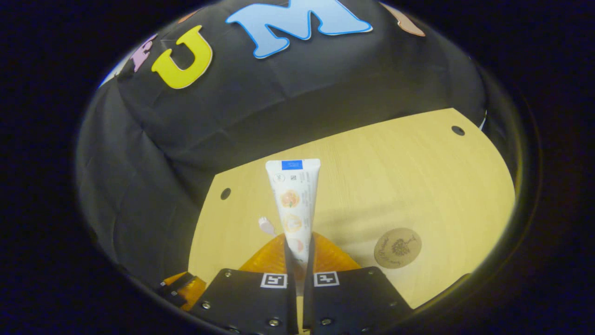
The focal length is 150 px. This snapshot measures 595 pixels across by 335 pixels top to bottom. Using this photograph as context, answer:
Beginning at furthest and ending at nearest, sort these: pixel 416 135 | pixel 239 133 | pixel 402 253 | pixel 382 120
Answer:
pixel 239 133, pixel 382 120, pixel 416 135, pixel 402 253

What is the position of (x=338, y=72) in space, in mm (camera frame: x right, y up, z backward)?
(116, 322, -330)

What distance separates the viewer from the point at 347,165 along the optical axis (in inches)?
15.37

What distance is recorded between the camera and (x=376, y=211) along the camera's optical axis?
270 millimetres

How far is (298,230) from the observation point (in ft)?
0.358

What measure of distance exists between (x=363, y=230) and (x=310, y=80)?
45.4cm

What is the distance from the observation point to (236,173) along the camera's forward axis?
61.1cm

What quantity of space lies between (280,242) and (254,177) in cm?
43.6

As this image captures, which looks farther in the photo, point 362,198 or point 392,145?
point 392,145

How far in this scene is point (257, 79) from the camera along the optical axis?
1.174 feet

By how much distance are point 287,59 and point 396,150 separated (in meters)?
0.425

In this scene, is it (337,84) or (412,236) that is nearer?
(412,236)

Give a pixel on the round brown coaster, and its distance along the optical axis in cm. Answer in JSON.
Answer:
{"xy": [398, 247], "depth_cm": 19.2}

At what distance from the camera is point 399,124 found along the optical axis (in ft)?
1.346

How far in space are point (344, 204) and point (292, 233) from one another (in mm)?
232

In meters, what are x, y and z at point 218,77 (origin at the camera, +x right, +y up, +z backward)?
(-0.253, 0.341, -0.333)

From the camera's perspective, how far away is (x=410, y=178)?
27.8cm

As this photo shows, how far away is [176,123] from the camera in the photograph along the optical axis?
0.440 metres

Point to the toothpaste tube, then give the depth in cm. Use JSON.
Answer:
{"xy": [293, 200], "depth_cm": 9.8}

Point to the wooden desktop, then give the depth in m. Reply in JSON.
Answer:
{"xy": [395, 177], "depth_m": 0.301}
